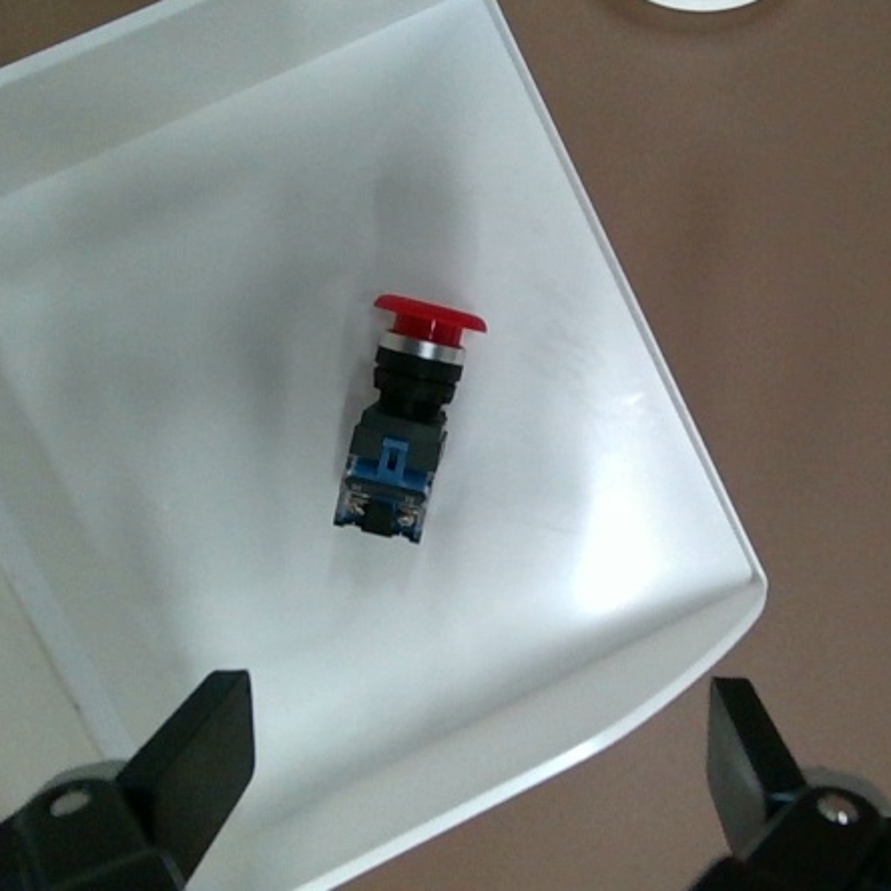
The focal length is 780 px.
To touch the red cap at pixel x=424, y=320, the robot must shift its gripper 28 millimeters left, 79 millimeters up and 117 millimeters forward.
